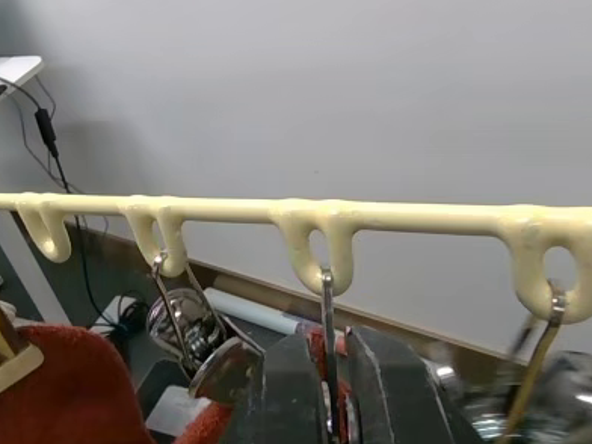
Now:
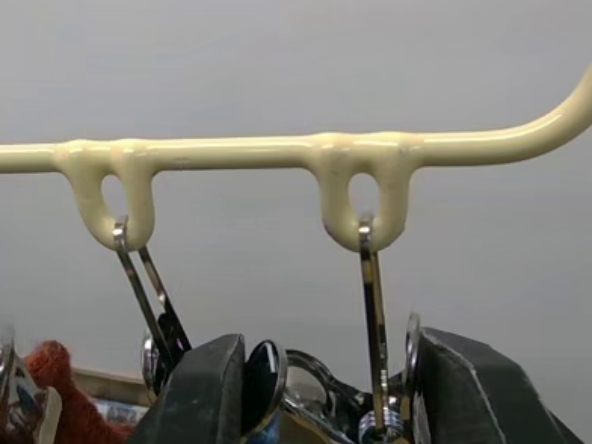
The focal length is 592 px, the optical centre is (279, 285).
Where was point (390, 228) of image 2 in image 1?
moved
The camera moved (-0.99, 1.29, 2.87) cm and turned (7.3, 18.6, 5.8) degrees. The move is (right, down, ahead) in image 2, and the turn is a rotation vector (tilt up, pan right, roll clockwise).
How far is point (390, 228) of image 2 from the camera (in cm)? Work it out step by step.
Same point in image 1: it moved, so can't triangulate
Estimated depth ≈ 11.2 cm
